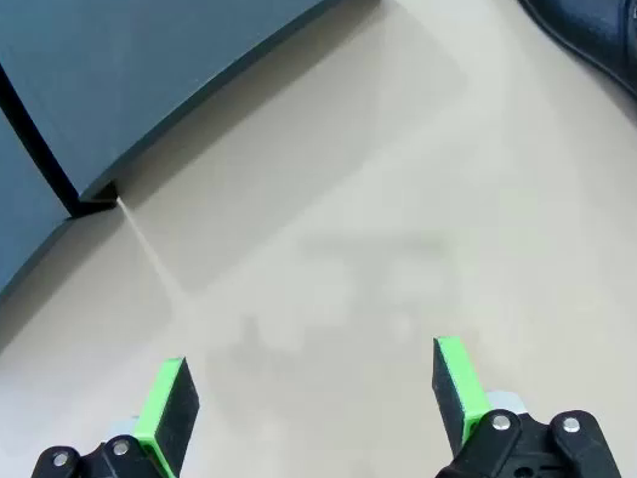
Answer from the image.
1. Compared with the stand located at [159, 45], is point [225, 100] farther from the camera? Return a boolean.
True
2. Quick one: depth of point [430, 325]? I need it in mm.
237 mm
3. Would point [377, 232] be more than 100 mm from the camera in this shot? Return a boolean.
True
